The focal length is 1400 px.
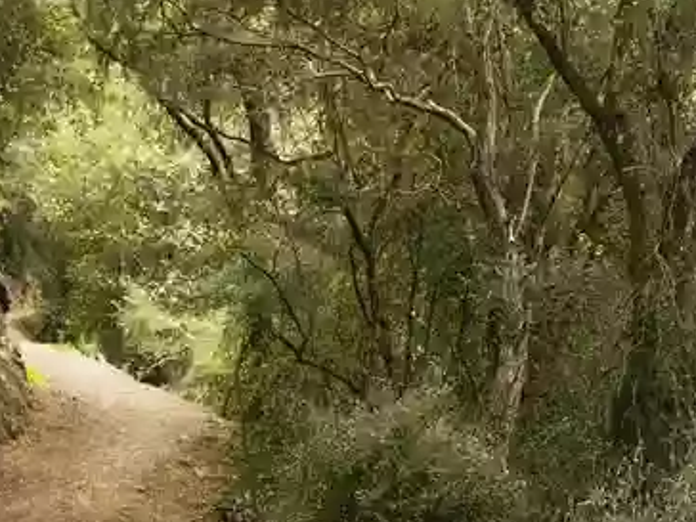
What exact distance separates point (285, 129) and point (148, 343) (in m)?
8.44

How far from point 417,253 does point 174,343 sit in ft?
34.5

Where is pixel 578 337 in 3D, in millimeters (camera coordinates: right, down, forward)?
(2325, 772, 13969)

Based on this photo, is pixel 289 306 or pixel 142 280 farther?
pixel 142 280

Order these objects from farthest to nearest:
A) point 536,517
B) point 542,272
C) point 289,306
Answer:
point 289,306
point 542,272
point 536,517

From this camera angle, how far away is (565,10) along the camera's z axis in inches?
582

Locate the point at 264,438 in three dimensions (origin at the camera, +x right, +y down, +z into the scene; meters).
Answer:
(-1.10, 2.41, 19.17)

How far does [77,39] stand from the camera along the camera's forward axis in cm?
1797

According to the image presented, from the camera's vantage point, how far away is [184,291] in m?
24.5

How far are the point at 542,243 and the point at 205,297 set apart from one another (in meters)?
8.35

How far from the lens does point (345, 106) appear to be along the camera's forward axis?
18.2 meters

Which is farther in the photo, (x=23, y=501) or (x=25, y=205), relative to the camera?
(x=25, y=205)

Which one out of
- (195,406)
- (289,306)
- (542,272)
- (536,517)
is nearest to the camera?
(536,517)

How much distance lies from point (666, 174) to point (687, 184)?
55 centimetres

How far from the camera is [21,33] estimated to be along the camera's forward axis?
508 inches

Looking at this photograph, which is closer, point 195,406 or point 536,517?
point 536,517

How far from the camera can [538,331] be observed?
14.7m

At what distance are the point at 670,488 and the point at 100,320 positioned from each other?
22.9m

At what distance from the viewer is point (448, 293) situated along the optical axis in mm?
17071

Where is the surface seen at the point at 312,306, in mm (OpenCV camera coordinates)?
(-441, 603, 18494)

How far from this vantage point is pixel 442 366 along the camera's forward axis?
16266mm

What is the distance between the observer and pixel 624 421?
11.6 meters

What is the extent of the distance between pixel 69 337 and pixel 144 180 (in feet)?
27.9
